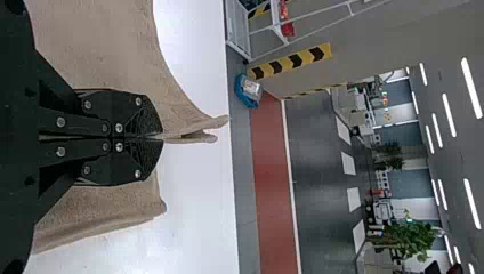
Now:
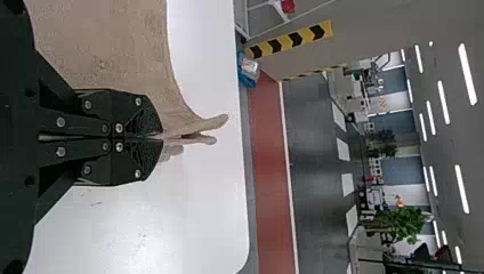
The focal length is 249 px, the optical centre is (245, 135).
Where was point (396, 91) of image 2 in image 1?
[401, 103]
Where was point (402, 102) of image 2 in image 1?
[408, 113]
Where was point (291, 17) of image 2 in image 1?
[291, 40]
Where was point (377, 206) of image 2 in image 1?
[385, 220]
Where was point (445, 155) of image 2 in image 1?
[454, 168]
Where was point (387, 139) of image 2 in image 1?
[393, 151]
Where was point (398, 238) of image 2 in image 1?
[408, 254]
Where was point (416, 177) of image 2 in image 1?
[425, 190]
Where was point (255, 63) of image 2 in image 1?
[256, 84]
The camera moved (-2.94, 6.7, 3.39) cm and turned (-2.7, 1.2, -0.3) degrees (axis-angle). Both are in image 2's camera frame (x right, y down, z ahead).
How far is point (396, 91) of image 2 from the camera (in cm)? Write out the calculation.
Same point in image 1: (401, 103)
Lens distortion: small
Corrected for the turn = (401, 103) rotated by (2.7, -1.2, 0.3) degrees = (395, 92)
Disparity in x = 395 - 396 = -1 px, too small to triangulate
Estimated depth: about 1156.5 cm
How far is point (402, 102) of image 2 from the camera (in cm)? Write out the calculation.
Same point in image 1: (408, 113)
Lens distortion: small
Corrected for the turn = (408, 113) rotated by (2.7, -1.2, 0.3) degrees = (402, 102)
Disparity in x = 402 - 402 = 0 px, too small to triangulate
Estimated depth: about 1156.3 cm
